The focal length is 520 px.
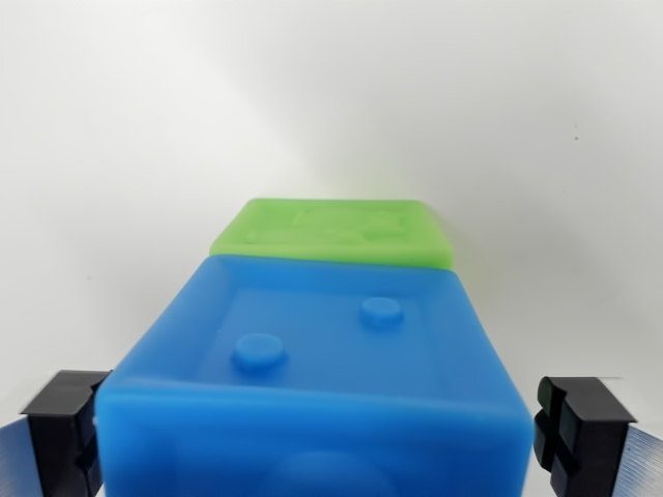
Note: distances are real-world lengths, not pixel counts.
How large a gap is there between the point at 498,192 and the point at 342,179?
1.95 inches

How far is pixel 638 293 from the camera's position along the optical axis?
0.18 m

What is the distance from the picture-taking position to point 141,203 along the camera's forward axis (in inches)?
6.56

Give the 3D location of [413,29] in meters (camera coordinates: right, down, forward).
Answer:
(0.021, -0.064, 0.152)

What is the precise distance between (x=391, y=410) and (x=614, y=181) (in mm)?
133

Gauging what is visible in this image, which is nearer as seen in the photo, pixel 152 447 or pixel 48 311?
pixel 152 447

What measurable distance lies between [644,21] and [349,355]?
0.14 metres

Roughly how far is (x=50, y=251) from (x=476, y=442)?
154 millimetres

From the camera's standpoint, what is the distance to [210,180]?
6.48 inches

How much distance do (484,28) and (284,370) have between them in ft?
0.40

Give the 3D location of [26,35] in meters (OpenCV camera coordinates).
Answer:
(-0.091, -0.062, 0.153)

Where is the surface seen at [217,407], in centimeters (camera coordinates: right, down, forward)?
(-1.6, 2.0, 6.6)

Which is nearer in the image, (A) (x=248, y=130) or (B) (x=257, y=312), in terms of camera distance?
(B) (x=257, y=312)

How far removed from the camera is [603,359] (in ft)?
0.60

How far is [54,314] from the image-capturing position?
0.580ft

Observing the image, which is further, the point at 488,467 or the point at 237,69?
the point at 237,69

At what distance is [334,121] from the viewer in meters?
0.16

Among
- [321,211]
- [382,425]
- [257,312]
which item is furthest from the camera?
[321,211]

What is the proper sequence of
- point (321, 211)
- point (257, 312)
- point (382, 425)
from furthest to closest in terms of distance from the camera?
point (321, 211), point (257, 312), point (382, 425)

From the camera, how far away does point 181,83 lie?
156mm

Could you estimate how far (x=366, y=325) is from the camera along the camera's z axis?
0.293 ft

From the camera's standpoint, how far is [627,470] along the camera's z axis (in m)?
0.09
